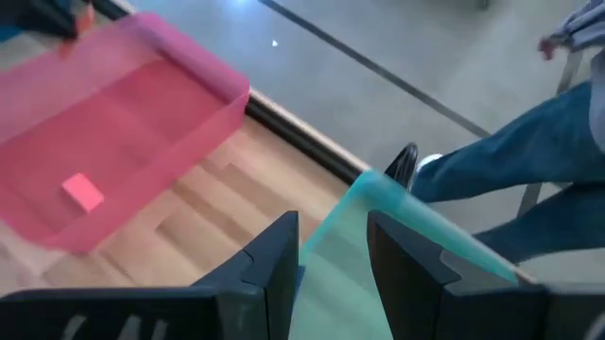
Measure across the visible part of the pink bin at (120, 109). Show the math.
Physical size ≈ 19.3 cm
Opposite edges: (45, 54), (159, 192)
Apparent size = sqrt((159 - 45)^2 + (192 - 54)^2) = 179 px
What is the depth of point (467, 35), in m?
2.321
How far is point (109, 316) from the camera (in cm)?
3.5
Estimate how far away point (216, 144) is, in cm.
38.0
